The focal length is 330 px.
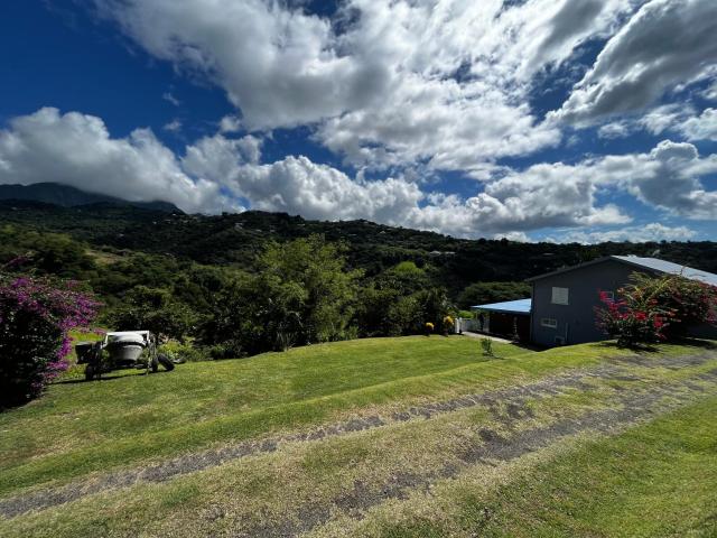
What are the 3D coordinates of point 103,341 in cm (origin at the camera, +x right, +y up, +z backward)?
(-689, -195, -891)

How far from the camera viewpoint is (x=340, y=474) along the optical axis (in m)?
3.78

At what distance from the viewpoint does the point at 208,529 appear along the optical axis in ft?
9.82

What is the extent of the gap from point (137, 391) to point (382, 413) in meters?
5.92

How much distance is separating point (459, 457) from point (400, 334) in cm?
1724

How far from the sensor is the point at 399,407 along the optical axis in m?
5.55

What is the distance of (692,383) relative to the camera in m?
7.32

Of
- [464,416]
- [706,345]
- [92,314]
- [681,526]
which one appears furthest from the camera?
[706,345]

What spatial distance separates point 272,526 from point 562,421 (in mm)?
4568

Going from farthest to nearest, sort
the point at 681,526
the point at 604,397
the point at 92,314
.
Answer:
the point at 92,314, the point at 604,397, the point at 681,526

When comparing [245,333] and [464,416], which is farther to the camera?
[245,333]

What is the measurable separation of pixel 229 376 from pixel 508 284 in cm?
6051

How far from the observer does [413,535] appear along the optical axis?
2.95 meters

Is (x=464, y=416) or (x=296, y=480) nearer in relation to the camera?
(x=296, y=480)

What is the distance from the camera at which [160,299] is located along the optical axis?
17.1 meters

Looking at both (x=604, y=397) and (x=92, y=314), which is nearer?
(x=604, y=397)

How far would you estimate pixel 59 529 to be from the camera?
118 inches

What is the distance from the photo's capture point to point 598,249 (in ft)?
160

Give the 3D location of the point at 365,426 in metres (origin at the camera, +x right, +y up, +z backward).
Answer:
(0.11, -2.35, -4.93)

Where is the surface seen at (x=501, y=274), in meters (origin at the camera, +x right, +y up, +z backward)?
(34.36, -1.21, -79.25)

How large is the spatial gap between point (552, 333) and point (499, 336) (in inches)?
192

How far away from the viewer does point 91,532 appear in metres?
2.96

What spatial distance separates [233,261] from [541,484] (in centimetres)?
7960
